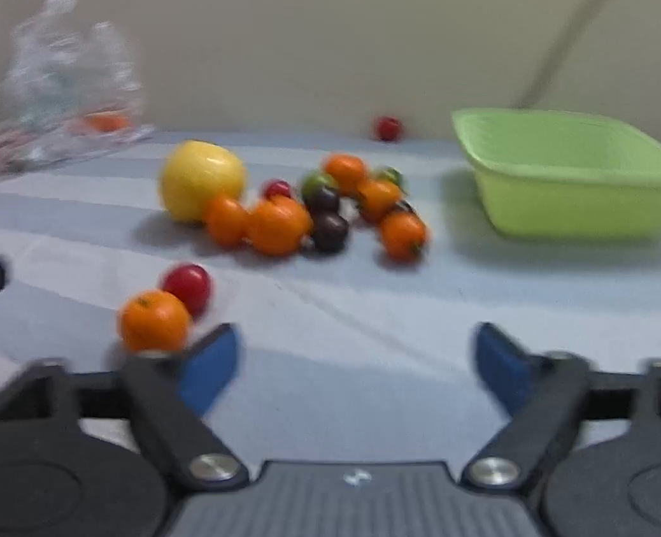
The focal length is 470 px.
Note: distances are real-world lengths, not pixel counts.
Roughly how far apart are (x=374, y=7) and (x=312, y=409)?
1.438ft

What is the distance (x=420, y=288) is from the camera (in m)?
0.274

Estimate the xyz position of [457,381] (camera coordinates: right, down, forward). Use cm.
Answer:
(5.9, 5.4, 21.3)

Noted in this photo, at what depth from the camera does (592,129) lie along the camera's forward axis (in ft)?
1.288

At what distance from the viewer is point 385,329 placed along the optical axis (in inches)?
9.70

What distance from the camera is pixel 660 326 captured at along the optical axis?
222 millimetres

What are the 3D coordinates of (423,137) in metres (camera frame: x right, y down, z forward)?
(0.109, -0.154, 0.537)

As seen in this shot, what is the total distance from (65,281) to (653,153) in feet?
1.523

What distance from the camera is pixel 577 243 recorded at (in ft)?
0.987

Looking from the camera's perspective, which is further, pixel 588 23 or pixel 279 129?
pixel 279 129

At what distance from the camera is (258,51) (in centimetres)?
52.5

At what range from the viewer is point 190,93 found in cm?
57.5

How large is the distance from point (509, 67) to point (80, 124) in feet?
1.711

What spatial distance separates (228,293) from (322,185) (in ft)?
0.385

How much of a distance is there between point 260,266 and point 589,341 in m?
0.202

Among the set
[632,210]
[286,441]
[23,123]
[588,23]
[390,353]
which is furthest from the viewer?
[23,123]

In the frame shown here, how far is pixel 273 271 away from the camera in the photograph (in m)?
0.299

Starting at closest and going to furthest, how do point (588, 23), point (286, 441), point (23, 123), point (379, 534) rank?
point (379, 534) → point (286, 441) → point (588, 23) → point (23, 123)

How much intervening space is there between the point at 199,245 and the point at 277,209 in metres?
0.070

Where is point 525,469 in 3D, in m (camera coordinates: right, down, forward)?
(0.027, 0.029, 0.058)

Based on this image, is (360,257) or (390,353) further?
(360,257)

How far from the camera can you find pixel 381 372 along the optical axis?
0.222 meters
